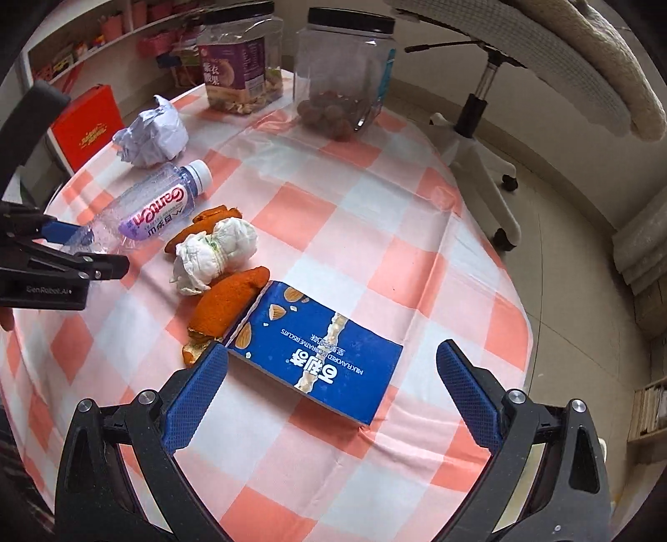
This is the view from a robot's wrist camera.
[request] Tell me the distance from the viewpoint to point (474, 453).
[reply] 5 in
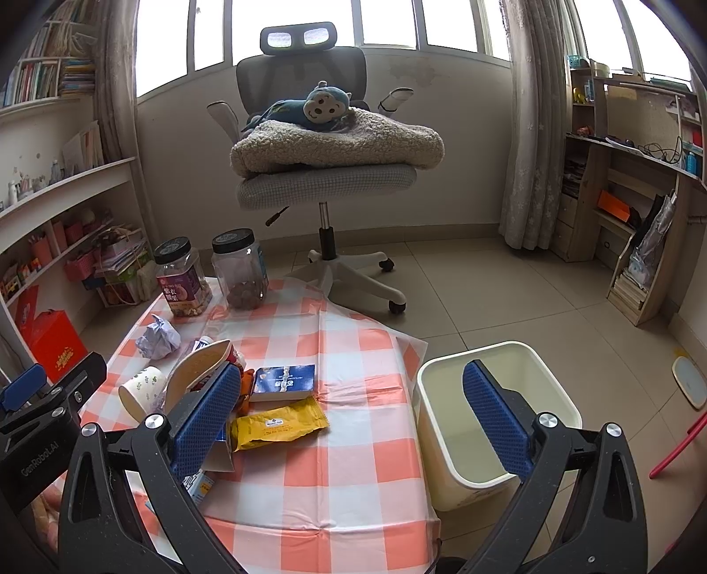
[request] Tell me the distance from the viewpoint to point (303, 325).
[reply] 20 in
